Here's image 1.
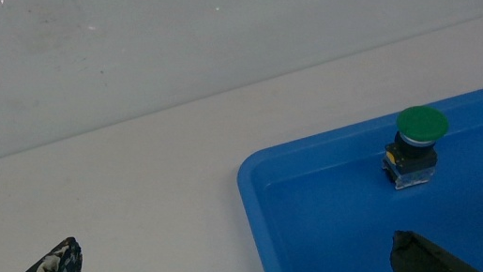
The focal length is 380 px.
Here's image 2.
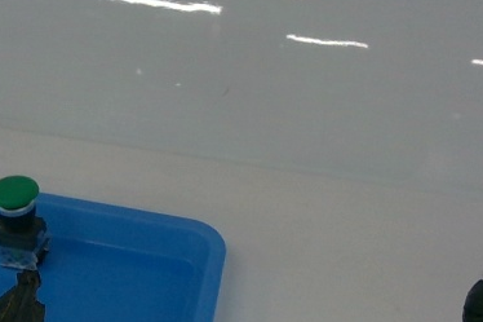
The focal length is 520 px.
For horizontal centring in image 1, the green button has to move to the left.
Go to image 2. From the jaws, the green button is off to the left as seen in the photo.
